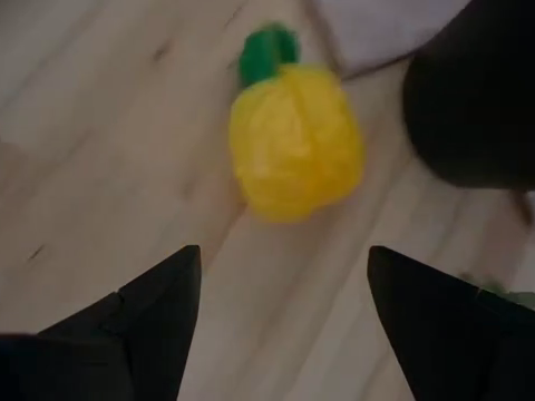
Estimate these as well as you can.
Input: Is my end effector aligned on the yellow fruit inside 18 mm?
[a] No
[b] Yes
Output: [a] No
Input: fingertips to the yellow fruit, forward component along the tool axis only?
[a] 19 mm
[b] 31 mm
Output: [a] 19 mm
